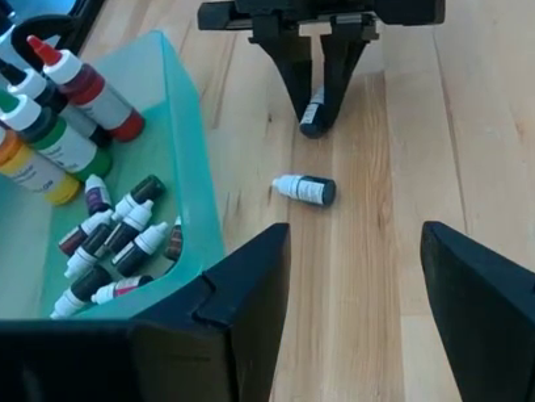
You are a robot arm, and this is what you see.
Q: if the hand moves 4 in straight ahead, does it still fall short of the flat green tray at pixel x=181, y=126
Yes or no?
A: Yes
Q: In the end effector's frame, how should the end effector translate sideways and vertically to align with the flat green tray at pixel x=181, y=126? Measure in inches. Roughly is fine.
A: Move the gripper 5 in to the left and 1 in down.
